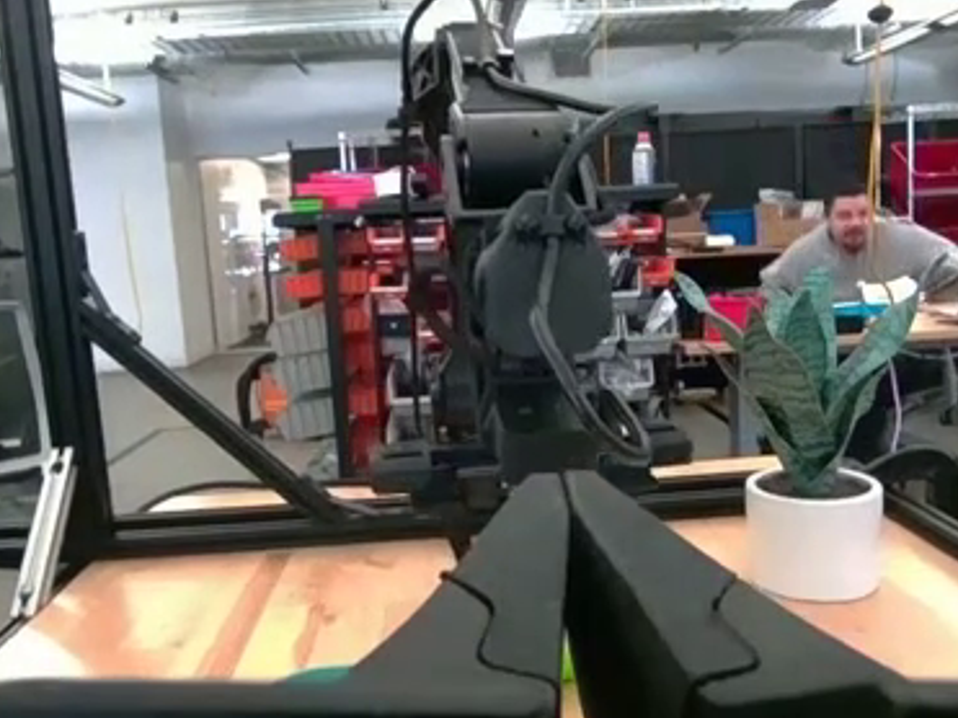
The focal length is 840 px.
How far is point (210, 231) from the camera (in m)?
4.953
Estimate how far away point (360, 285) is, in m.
2.577
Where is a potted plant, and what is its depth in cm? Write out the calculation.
Position in the image: (809, 393)
Endpoints: (796, 293), (796, 597)
Size in pixels = 597 - 293 = 304 px
Physical size: about 21.6 cm
Distance = focal length * physical size / size in pixels = 840 * 21.6 / 304 = 59.7 cm
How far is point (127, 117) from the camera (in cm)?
480.3
